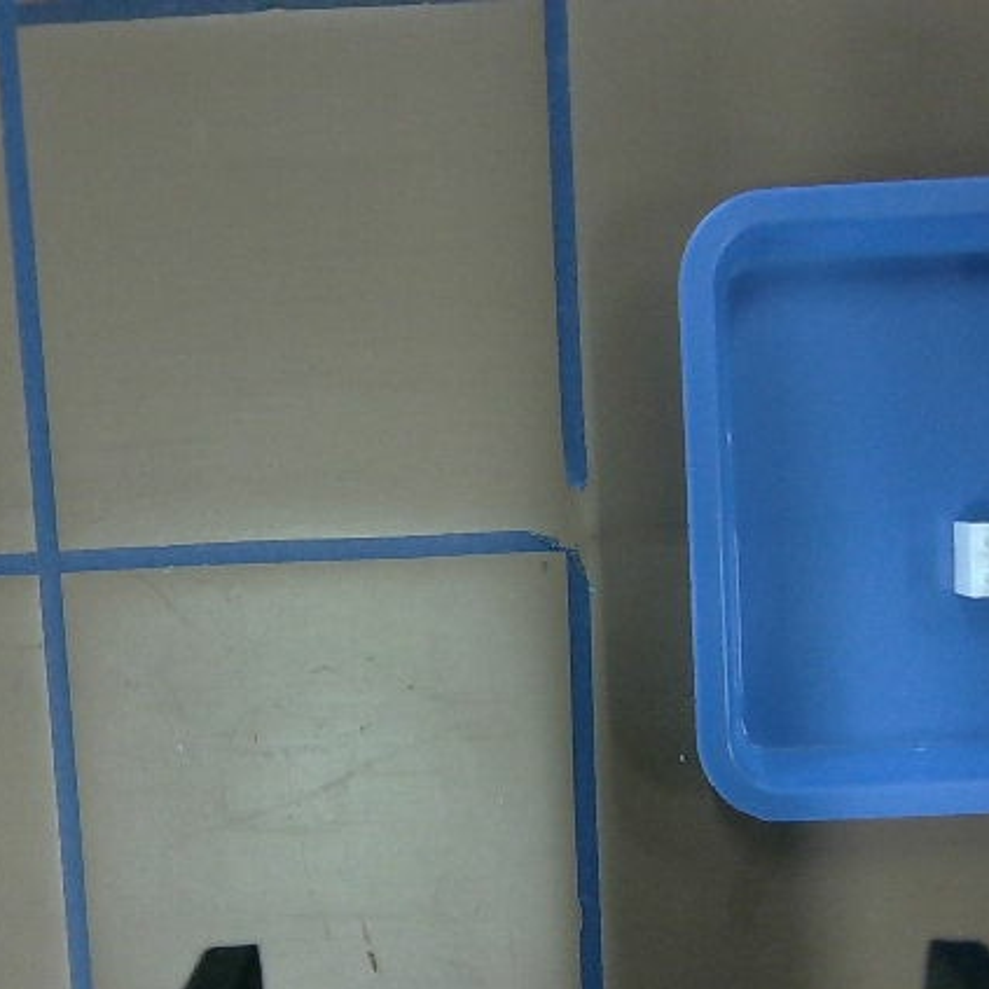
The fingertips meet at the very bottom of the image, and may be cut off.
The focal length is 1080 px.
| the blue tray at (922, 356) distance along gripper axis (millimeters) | 333 |
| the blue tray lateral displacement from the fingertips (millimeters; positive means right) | 164 |
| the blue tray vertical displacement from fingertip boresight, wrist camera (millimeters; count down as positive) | -113 |
